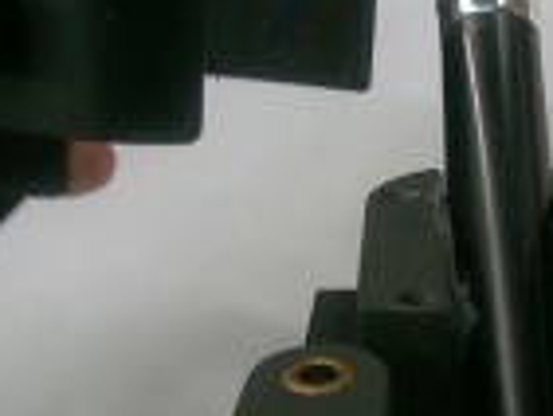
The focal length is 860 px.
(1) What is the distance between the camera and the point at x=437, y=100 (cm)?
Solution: Roughly 29.4cm from the viewpoint.
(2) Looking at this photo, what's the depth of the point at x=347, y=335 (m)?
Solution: About 0.088m from the camera.
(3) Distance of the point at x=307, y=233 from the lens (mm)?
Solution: Somewhere near 288mm.
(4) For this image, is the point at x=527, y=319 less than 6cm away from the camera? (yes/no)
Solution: no
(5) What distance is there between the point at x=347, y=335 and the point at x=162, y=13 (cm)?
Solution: ~4.1cm
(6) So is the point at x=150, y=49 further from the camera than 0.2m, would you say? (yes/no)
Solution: no
